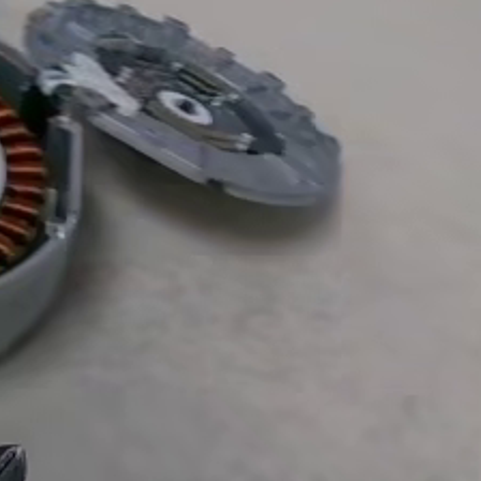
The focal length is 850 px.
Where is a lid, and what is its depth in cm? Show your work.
Pixel: (211, 117)
Endpoints: (32, 15), (336, 185)
Span in pixels = sqrt((336 - 32)^2 + (185 - 15)^2) = 348 px
True span: about 8.6 cm
Depth = focal length * true span / span in pixels = 850 * 8.6 / 348 = 21.0 cm
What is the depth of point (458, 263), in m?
0.222
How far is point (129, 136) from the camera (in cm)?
17.9
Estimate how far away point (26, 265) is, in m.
0.155
